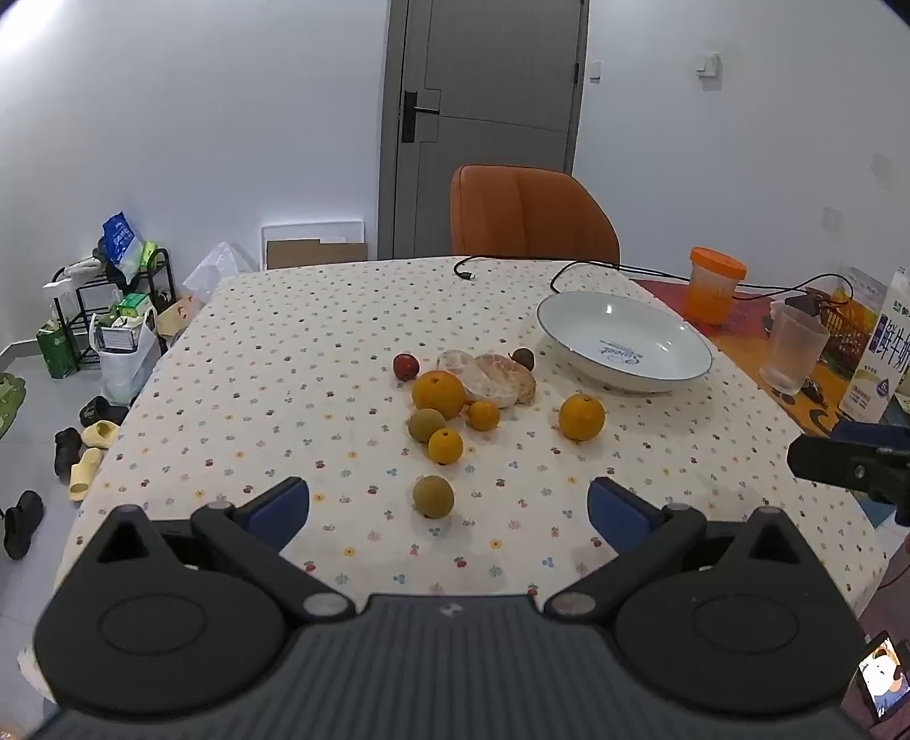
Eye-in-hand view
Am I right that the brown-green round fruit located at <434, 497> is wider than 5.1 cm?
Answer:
No
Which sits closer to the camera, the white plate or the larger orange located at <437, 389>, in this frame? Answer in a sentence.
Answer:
The larger orange is closer to the camera.
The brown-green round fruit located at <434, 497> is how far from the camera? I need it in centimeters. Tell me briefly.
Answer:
25.4 cm from the camera.
